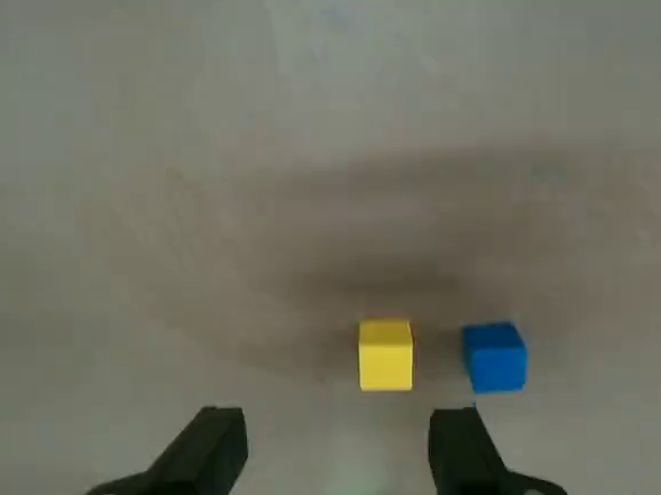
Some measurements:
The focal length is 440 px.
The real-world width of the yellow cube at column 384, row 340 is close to 1.9 in.
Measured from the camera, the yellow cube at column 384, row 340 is 16.3 in away.
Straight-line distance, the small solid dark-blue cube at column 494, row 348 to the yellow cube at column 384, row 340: 4.0 in.
